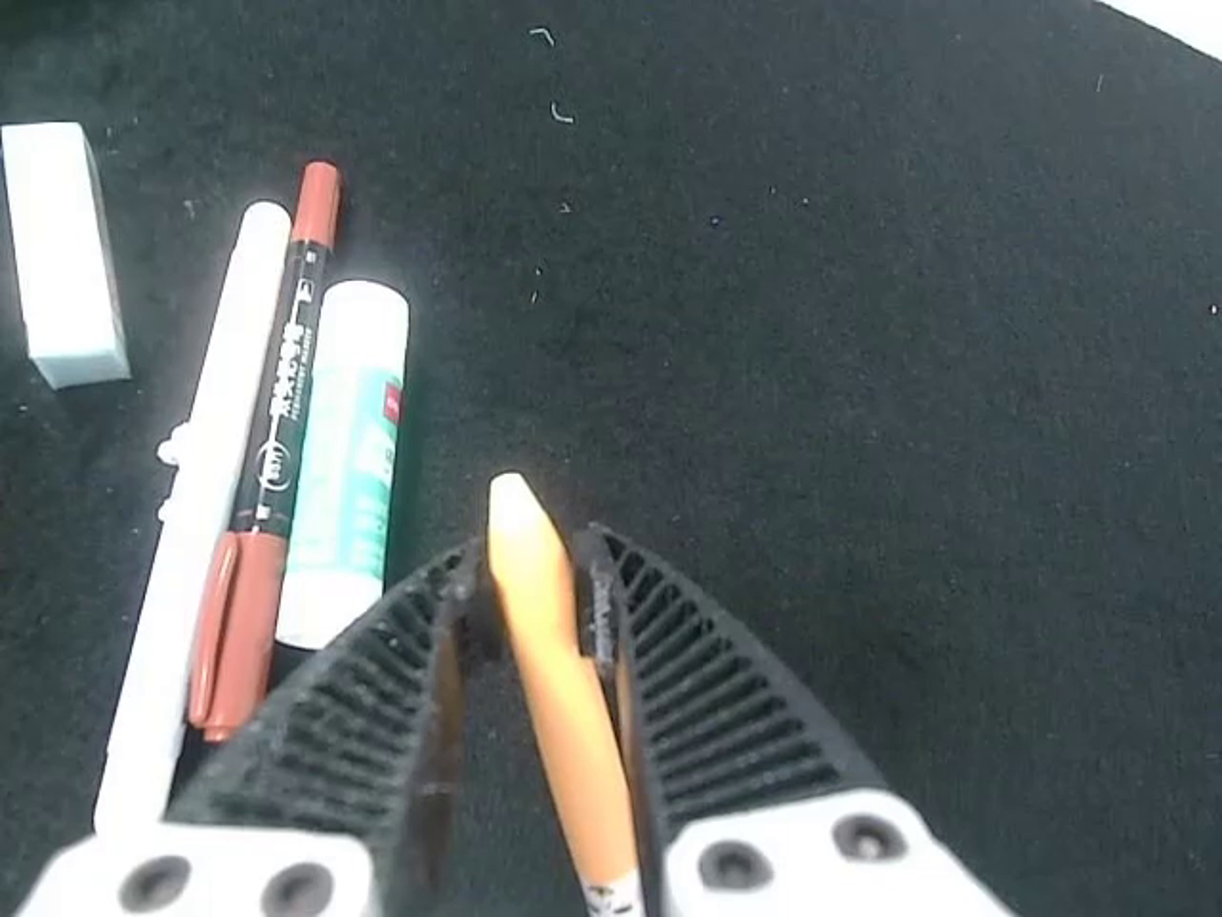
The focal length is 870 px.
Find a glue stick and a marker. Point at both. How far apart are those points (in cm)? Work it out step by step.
Glue stick: pixel (346, 459), depth ≈ 17.8 cm
Marker: pixel (272, 449), depth ≈ 18.2 cm
Gap in the image plane ≈ 1.7 cm
Depth gap = 18.2 - 17.8 = 0.4 cm
Straight-line distance = √(gap in the image plane² + depth gap²) = √(1.7² + 0.4²) = 1.7 cm
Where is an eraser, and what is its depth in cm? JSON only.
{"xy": [60, 249], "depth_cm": 18.2}
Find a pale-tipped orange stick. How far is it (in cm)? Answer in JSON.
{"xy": [562, 705], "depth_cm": 13.0}
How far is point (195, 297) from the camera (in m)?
0.204
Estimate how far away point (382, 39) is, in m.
0.253
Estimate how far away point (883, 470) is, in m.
0.238
